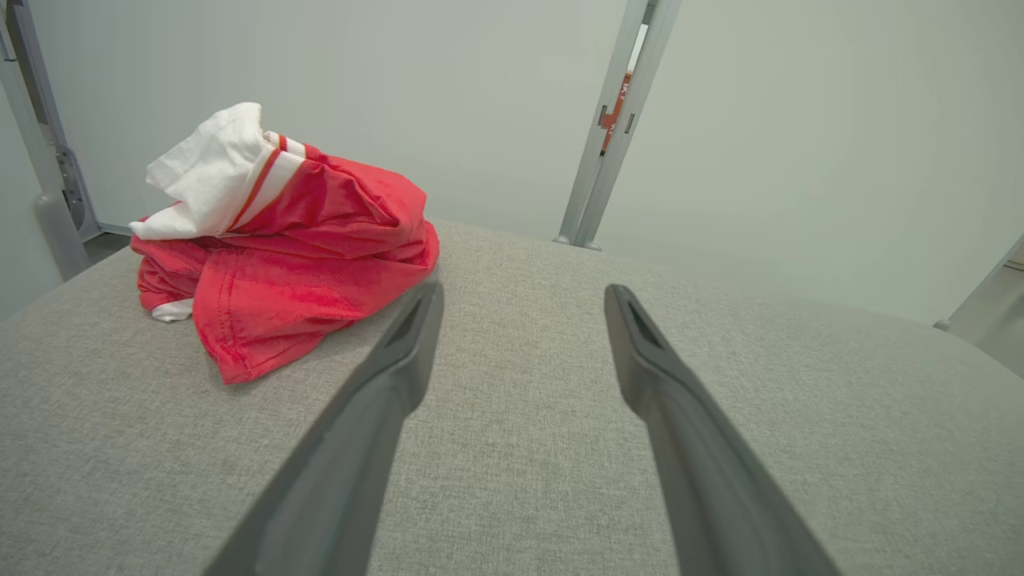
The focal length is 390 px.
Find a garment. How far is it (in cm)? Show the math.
Position in the image: (290, 245)
Edge pixels: (196, 129), (340, 328)
Size in pixels = sqrt((340 - 196)^2 + (328 - 129)^2) = 246 px
Actual size: about 14.8 cm
Depth = focal length * actual size / size in pixels = 390 * 14.8 / 246 = 23.5 cm
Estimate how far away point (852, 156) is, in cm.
72.1
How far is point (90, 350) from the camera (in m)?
0.224
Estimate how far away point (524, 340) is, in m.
0.301
